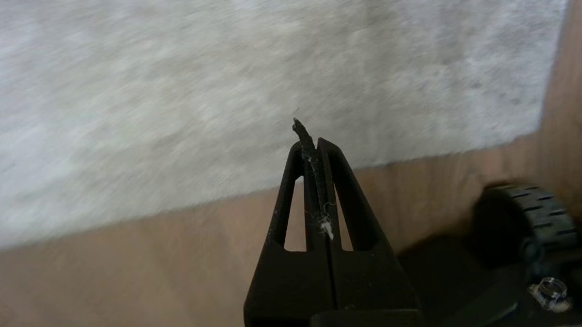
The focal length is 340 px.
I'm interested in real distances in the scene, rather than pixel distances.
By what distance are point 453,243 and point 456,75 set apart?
277mm

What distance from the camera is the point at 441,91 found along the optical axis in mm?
431

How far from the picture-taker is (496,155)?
509mm

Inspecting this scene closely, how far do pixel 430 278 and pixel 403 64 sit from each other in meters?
0.315

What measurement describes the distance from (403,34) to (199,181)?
32.6 centimetres

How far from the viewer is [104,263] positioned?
1.816 ft

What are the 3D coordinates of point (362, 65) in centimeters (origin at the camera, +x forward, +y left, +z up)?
(40.8, -8.6, 11.9)

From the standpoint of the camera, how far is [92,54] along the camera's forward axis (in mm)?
375

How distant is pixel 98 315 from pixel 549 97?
0.830 meters

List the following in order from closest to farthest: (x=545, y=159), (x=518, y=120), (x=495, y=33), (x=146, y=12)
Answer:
(x=146, y=12)
(x=495, y=33)
(x=518, y=120)
(x=545, y=159)

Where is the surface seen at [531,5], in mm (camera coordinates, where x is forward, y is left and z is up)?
(385, -276, 181)

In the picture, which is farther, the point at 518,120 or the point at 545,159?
the point at 545,159

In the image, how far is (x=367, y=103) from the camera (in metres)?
0.434

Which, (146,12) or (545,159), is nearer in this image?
(146,12)

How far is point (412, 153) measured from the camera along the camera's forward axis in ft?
1.556

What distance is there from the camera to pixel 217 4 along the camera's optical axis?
1.181ft

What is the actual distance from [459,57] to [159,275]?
0.569 metres

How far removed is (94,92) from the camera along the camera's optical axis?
1.303 ft

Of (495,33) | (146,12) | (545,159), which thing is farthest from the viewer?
(545,159)

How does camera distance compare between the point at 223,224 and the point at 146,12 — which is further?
the point at 223,224

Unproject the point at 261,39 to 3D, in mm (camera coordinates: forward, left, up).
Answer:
(383, 34, 141)

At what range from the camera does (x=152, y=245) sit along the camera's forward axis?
1.773 ft

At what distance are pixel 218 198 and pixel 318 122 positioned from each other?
7.21 inches
